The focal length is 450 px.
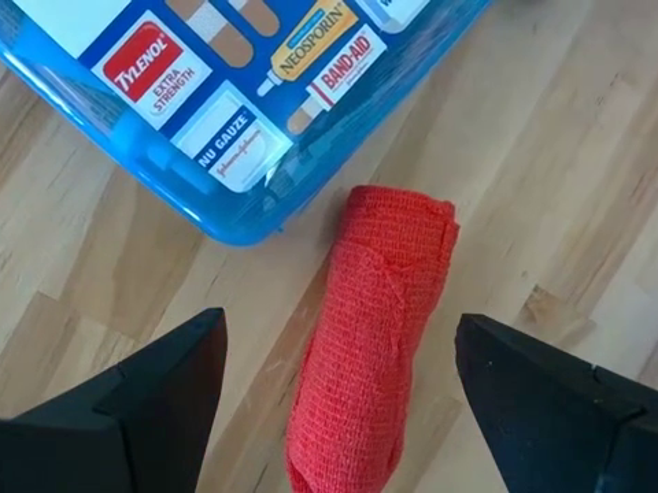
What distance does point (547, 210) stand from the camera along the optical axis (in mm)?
218

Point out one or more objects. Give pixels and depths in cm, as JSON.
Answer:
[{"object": "red gauze roll", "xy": [373, 329], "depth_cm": 16.0}]

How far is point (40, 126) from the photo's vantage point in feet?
0.507

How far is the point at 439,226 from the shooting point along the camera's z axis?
16.2cm

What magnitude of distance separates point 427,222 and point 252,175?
0.066 meters

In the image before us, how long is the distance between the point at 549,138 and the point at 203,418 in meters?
0.199

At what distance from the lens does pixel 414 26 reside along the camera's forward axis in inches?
5.42

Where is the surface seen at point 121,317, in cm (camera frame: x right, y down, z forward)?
(-8.3, 2.8, 17.2)

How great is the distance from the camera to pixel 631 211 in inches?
9.09

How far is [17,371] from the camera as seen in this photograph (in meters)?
0.164

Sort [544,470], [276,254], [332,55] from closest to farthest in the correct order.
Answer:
[544,470]
[332,55]
[276,254]

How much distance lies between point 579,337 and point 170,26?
232 mm

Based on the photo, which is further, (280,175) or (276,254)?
(276,254)

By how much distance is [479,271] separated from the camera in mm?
214

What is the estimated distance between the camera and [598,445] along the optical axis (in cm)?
6.4

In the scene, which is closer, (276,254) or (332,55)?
(332,55)

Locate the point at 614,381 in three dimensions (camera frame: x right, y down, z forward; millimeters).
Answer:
(45, 21, 72)

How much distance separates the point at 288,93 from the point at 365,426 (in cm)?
11.8
